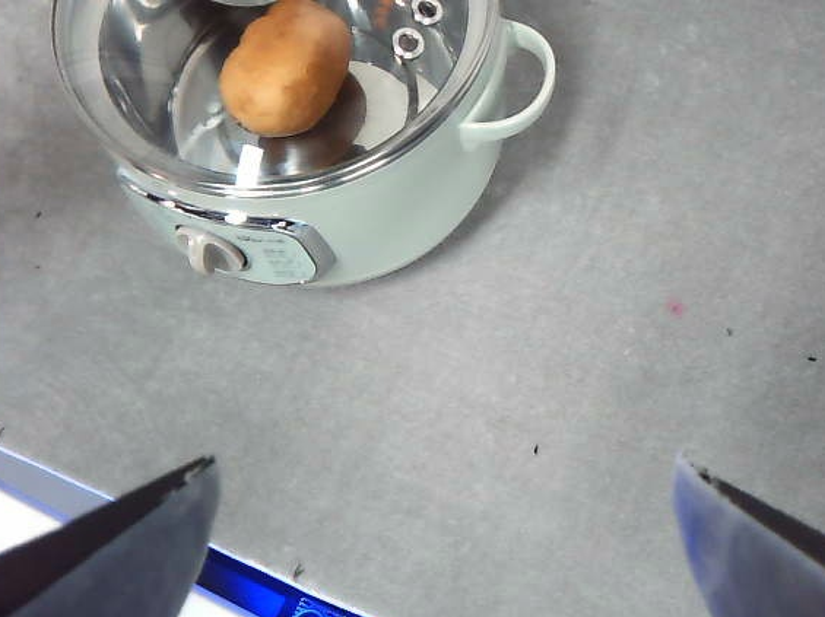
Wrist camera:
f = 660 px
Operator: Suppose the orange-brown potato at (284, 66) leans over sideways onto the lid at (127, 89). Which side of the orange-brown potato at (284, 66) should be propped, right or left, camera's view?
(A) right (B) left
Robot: (B)
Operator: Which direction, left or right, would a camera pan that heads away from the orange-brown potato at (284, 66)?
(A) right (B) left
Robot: (A)
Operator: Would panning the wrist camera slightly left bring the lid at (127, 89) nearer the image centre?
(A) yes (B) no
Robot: (A)
